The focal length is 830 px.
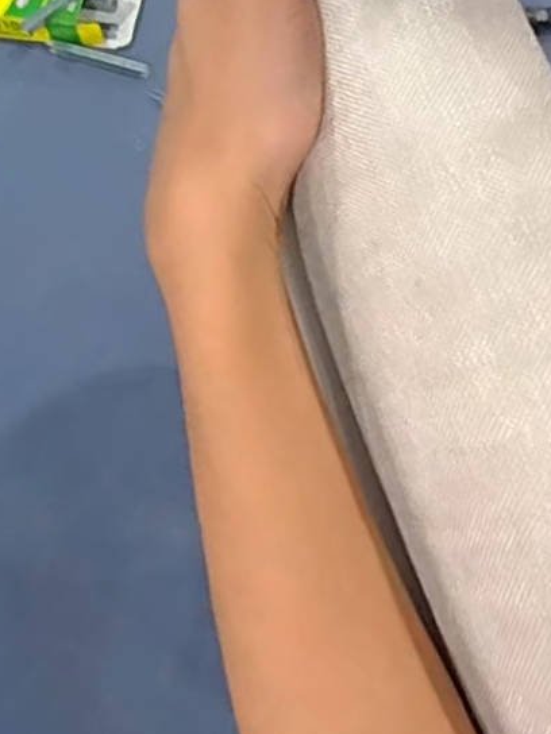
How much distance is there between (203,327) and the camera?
23.4 centimetres

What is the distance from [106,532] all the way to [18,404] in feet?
0.40

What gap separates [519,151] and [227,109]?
0.262 ft

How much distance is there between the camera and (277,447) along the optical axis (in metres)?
0.23

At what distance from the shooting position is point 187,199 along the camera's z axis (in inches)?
9.15

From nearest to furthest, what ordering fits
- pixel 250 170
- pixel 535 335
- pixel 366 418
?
pixel 535 335
pixel 250 170
pixel 366 418

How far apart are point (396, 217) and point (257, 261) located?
44mm

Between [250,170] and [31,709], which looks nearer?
[250,170]

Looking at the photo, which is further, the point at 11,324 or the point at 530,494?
the point at 11,324

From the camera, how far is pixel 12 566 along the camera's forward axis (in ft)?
2.21

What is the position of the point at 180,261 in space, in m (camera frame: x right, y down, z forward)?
(-0.027, -0.030, 0.235)

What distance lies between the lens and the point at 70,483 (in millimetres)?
694

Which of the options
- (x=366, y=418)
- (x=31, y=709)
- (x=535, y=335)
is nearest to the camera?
(x=535, y=335)

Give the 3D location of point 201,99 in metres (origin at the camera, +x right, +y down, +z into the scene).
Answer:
(-0.021, -0.075, 0.224)

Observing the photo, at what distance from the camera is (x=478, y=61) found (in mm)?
208

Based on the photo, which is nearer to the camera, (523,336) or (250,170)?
(523,336)

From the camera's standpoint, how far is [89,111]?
29.32 inches

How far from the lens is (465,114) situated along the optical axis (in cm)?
20.8

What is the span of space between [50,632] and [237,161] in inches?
21.02

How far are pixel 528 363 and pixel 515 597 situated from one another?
6.1cm

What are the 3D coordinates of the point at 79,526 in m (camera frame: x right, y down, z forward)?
(-0.152, 0.120, 0.690)

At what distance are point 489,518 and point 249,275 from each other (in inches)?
3.60

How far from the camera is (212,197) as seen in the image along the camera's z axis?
229 millimetres
